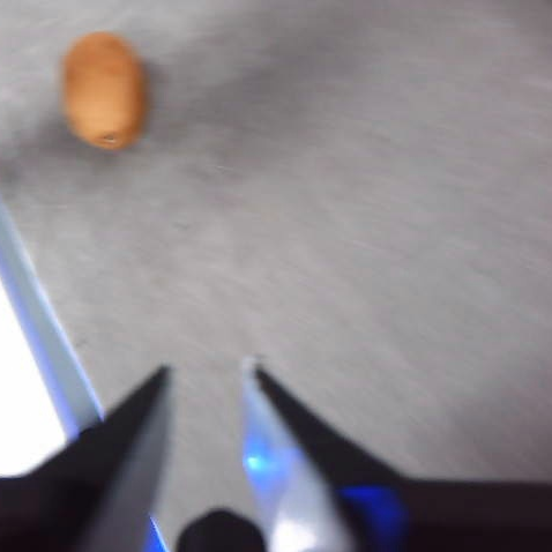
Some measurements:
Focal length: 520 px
is the brown potato on the gripper's right side
Write 1 for yes and 0 for no.
Answer:
0
fingertips to the brown potato, forward component along the gripper's pointing direction only? A rough figure will do.
Answer:
26 cm.
How far is the brown potato displaced vertically from the end effector's aim, in the end effector frame? A rough figure will do.
Answer:
7 cm up.
